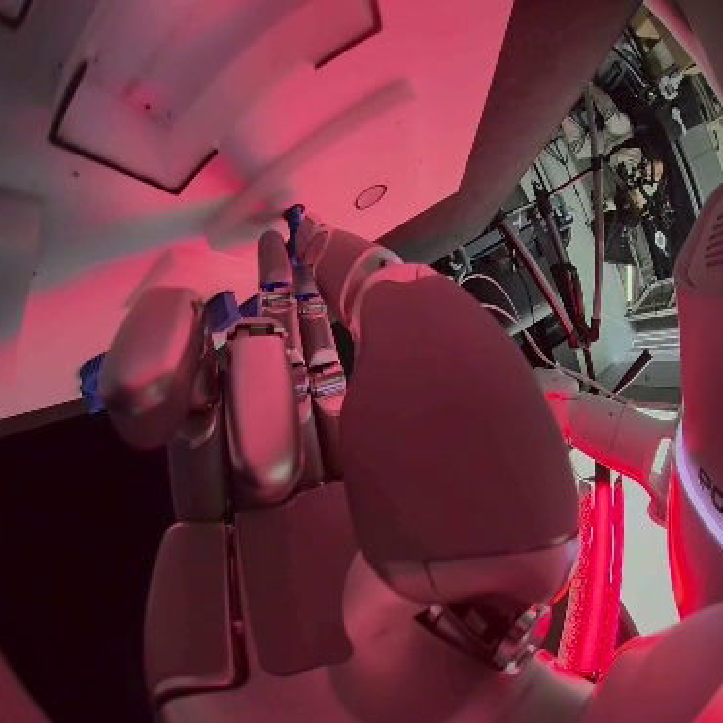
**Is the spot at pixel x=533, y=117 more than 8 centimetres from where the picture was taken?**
yes

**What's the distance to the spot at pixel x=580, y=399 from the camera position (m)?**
It's 0.372 metres away.

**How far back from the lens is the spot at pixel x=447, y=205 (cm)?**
About 26.3 centimetres.

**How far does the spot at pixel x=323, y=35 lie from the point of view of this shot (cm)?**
That's 3.9 centimetres.

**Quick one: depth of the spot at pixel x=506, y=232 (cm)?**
The camera is 52.9 centimetres from the spot at pixel x=506, y=232.

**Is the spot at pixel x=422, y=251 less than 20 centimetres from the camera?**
no

